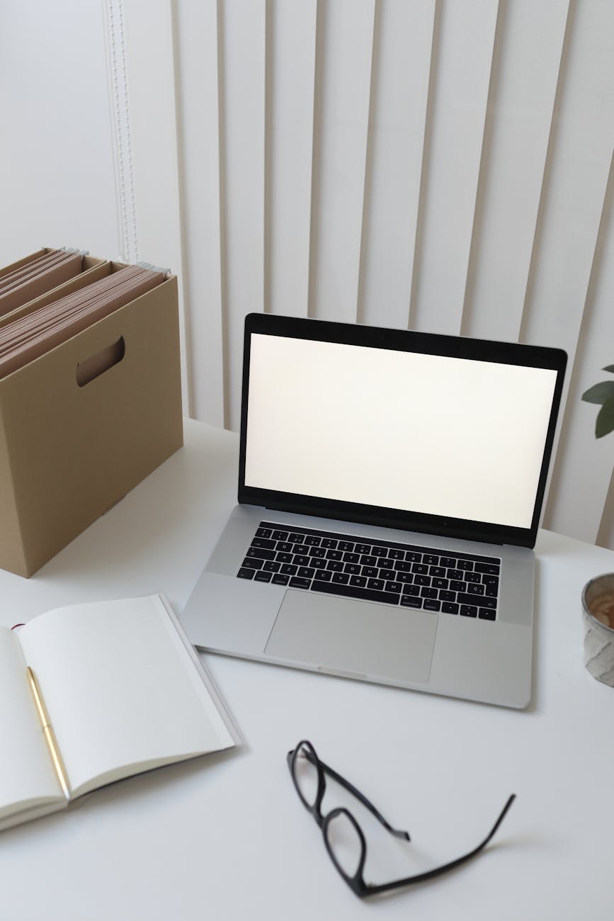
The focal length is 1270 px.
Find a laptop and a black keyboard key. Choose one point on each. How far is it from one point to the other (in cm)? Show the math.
Laptop: at (386, 509), depth: about 138.8 cm
Black keyboard key: at (355, 592), depth: about 129.9 cm
Difference across the image: about 8.9 cm
Depth difference = 138.8 - 129.9 = 8.9 cm
Distance = sqrt(difference across the image^2 + depth difference^2) = sqrt(8.9^2 + 8.9^2) = 12.6 cm
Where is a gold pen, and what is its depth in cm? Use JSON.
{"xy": [48, 733], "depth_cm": 113.0}
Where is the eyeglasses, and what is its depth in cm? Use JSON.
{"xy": [350, 829], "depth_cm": 108.1}
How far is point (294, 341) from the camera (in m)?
1.358
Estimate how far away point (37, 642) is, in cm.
121.5
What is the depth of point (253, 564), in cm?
133.5
